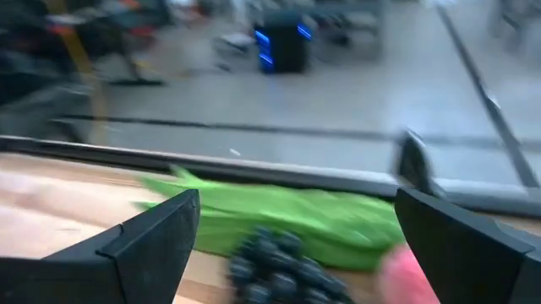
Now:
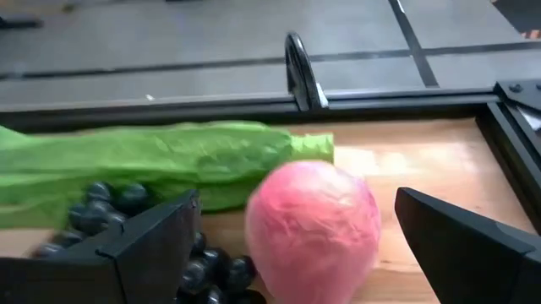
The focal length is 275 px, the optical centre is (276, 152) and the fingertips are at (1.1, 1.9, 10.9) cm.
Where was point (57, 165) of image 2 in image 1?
[229, 207]
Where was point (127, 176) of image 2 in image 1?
[280, 225]
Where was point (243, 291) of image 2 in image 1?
out of view
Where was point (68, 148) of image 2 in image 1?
[238, 195]
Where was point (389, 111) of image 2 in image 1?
[500, 211]
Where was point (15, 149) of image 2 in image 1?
[196, 190]
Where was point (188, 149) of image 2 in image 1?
[333, 214]
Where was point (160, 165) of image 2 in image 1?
[310, 222]
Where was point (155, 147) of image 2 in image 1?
[305, 207]
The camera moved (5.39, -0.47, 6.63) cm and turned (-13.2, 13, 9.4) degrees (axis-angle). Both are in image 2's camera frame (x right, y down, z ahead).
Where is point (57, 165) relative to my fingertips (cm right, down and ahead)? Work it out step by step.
In image 1: (229, 207)
Lens distortion: small
With the camera's turn undone = (229, 207) rotated by (13.2, -13, -9.4) degrees = (168, 157)
Disparity in x = 168 - 57 = 111 px
Pixels from centre = 168 - 276 = -108 px
Depth = (focal length · move right - pixels from centre · move ahead) / disparity = (275 · 5.39 - (-108) · 6.63) / 111 = (1482.25 - (-716.04)) / 111 = 2198.29 / 111 = 19.8 cm
Right of the camera ≈ -16.0 cm
Down from the camera ≈ 1.0 cm
Offset = (right, down, depth) - fingertips = (-16.0, 1.0, 19.8) - (1.1, 1.9, 10.9) = (-17.1, -0.9, 8.9) cm
If I closed now, would that point be between the fingertips? no
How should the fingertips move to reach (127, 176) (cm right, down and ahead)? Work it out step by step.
In image 1: (280, 225)
Lens distortion: small
With the camera's turn undone = (280, 225) rotated by (13.2, -13, -9.4) degrees = (224, 164)
Disparity in x = 224 - 127 = 97 px
Pixels from centre = 224 - 276 = -52 px
Depth = (focal length · move right - pixels from centre · move ahead) / disparity = (275 · 5.39 - (-52) · 6.63) / 97 = (1482.25 - (-344.76)) / 97 = 1827.01 / 97 = 18.8 cm
Right of the camera = (x - centre x) · depth / focal length = (127 - 276) · 18.8 / 275 = -10.2 cm
Down from the camera = (y - centre y) · depth / focal length = (176 - 152) · 18.8 / 275 = 1.6 cm
Offset = (right, down, depth) - fingertips = (-10.2, 1.6, 18.8) - (1.1, 1.9, 10.9) = (-11.3, -0.3, 7.9) cm
If I closed now, would that point be between the fingertips? no
